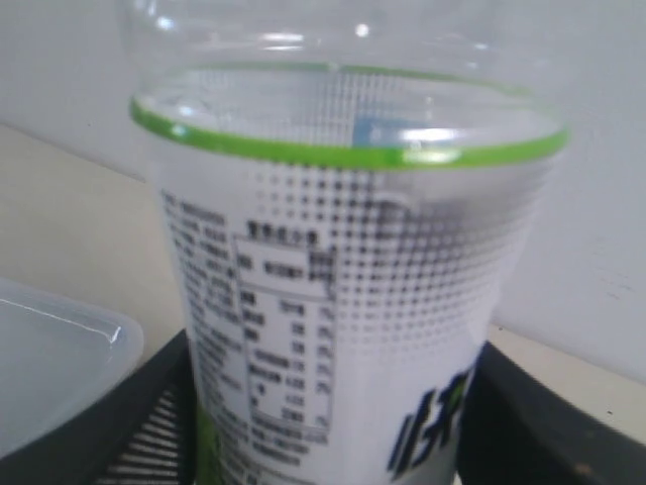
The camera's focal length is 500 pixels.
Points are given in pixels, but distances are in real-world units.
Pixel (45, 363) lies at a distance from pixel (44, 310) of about 1.7 inches.
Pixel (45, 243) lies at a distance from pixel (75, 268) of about 1.7 inches.
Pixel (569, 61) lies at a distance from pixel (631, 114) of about 1.4 inches.
